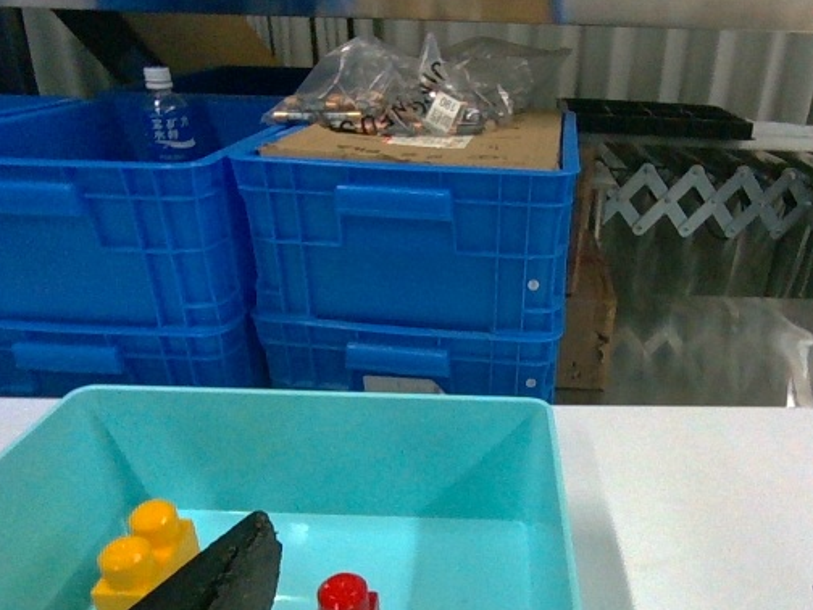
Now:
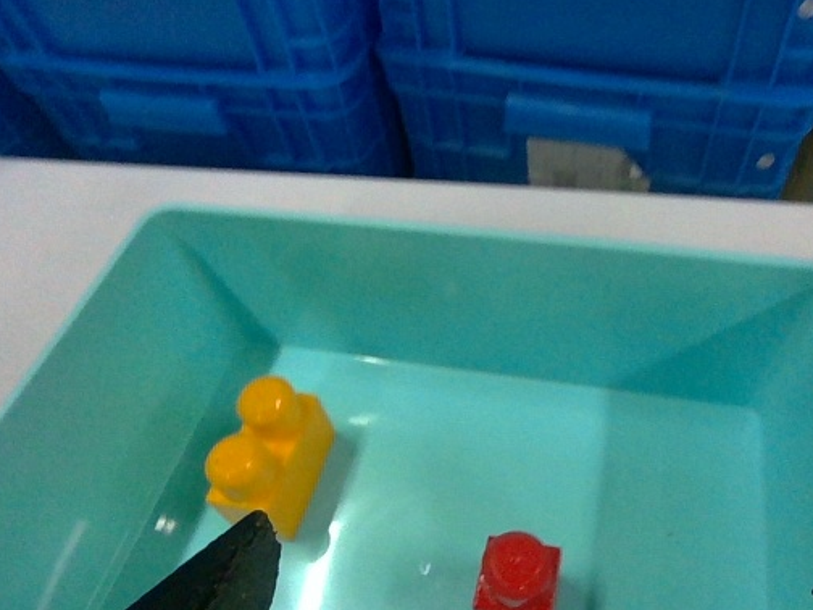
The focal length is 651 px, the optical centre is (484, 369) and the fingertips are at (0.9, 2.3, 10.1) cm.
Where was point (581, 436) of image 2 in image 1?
[398, 546]
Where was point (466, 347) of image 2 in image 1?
[308, 491]
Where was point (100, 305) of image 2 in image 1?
[14, 462]
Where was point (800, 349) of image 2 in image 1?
[534, 466]
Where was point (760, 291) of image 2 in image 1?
[499, 421]
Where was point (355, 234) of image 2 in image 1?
[230, 399]
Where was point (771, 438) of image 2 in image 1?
[532, 536]
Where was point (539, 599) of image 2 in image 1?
out of view
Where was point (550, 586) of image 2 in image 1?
out of view
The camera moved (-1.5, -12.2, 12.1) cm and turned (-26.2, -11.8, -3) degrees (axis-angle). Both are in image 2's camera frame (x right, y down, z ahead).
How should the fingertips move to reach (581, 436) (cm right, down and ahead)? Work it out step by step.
Match in image 1: (398, 546)
Lens distortion: small
Corrected for the turn = (398, 546) rotated by (26.2, 11.8, 3) degrees = (534, 240)
Shift in y = 240 - 436 = -196 px
Pixels from centre = 240 - 369 = -129 px
Depth = (focal length * move down - pixels from centre * move ahead) / shift = (651 * (-12.2) - (-129) * 12.1) / (-196) = (-7942.2 - (-1560.9)) / (-196) = -6381.3 / (-196) = 32.6 cm
Right of the camera = (x - centre x) * depth / focal length = (581 - 484) * 32.6 / 651 = 4.9 cm
Down from the camera = (y - centre y) * depth / focal length = (436 - 369) * 32.6 / 651 = 3.4 cm
Offset = (right, down, depth) - fingertips = (4.9, 3.4, 32.6) - (0.9, 2.3, 10.1) = (4.0, 1.1, 22.5) cm
Between the fingers? no
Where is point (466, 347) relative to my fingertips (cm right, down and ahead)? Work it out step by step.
Match in image 1: (308, 491)
Lens distortion: small
Corrected for the turn = (308, 491) rotated by (26.2, 11.8, 3) degrees = (448, 182)
Shift in y = 182 - 347 = -165 px
Pixels from centre = 182 - 369 = -187 px
Depth = (focal length * move down - pixels from centre * move ahead) / shift = (651 * (-12.2) - (-187) * 12.1) / (-165) = (-7942.2 - (-2262.7)) / (-165) = -5679.5 / (-165) = 34.4 cm
Right of the camera = (x - centre x) * depth / focal length = (466 - 484) * 34.4 / 651 = -1.0 cm
Down from the camera = (y - centre y) * depth / focal length = (347 - 369) * 34.4 / 651 = -1.2 cm
Offset = (right, down, depth) - fingertips = (-1.0, -1.2, 34.4) - (0.9, 2.3, 10.1) = (-1.9, -3.5, 24.3) cm
Between the fingers? no
